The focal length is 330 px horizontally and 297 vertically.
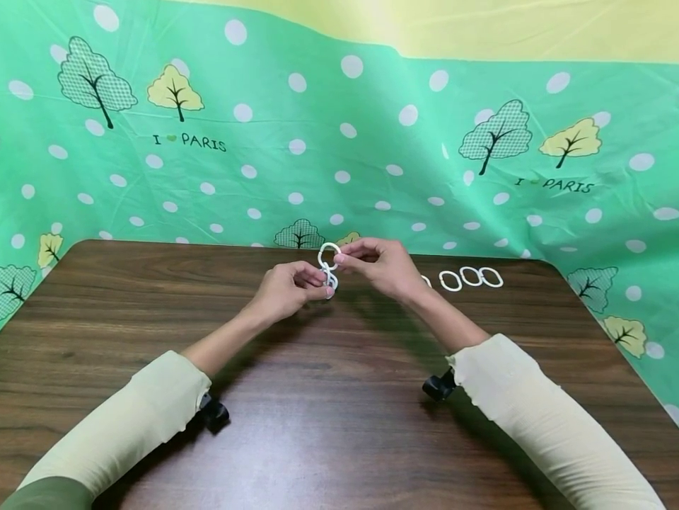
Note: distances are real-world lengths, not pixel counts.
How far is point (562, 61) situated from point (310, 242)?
0.475 meters

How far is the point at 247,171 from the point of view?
53.5 centimetres

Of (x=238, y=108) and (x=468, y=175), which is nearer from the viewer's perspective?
(x=238, y=108)

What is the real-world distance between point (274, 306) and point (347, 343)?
15.7 centimetres

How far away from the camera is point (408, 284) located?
1.447 ft

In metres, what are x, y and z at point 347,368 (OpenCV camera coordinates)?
(0.011, 0.190, 0.500)

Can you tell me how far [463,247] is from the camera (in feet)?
2.294

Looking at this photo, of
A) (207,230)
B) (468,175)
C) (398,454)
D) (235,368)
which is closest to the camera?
(398,454)

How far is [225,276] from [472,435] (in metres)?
0.474

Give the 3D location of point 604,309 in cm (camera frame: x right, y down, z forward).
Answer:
(45.3, 10.4, 61.8)

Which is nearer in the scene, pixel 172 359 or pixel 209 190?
pixel 172 359

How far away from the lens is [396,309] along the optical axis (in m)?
0.588

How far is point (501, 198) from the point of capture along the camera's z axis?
613mm

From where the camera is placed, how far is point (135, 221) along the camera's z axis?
61.0 centimetres

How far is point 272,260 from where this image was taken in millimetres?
659

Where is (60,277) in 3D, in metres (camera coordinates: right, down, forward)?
(-0.514, 0.047, 0.558)

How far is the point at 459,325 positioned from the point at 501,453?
0.200m

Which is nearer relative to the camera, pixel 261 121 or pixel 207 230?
pixel 261 121

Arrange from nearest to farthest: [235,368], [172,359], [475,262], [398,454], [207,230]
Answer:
[172,359] → [398,454] → [235,368] → [207,230] → [475,262]

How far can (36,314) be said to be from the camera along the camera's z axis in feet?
1.637

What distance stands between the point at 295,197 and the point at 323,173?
6.9cm

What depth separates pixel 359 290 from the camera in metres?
0.610

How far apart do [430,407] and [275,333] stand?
255 mm
